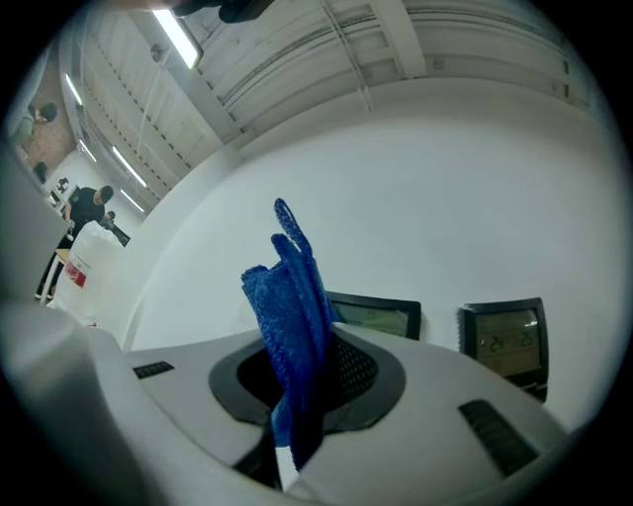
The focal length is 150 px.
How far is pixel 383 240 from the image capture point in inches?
6.56

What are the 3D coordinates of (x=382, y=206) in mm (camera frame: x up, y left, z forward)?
(62, -94, 200)

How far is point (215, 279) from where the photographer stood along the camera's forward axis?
0.919 feet

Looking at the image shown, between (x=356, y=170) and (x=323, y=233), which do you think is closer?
(x=323, y=233)

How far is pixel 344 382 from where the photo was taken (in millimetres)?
69

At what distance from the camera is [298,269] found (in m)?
0.084

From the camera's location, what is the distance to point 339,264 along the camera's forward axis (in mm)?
175

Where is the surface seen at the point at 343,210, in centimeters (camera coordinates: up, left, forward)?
(6.0, -4.3, 22.9)

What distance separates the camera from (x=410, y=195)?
7.40 inches

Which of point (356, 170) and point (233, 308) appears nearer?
point (233, 308)

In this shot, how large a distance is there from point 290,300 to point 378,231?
146 mm

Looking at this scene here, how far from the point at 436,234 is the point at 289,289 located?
163mm

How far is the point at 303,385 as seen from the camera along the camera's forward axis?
6.1 cm

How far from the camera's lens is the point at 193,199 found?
3.128ft

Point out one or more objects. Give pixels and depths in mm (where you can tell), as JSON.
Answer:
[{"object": "folded blue cloth", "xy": [292, 296], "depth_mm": 75}, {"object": "dark control panel", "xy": [382, 316], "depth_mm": 110}, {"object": "white wall", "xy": [445, 207], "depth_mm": 151}, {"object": "lit display", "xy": [502, 342]}]

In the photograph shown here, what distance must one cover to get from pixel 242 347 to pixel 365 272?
0.130m

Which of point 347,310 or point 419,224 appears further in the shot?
point 419,224

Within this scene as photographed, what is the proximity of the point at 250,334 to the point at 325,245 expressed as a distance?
0.490ft
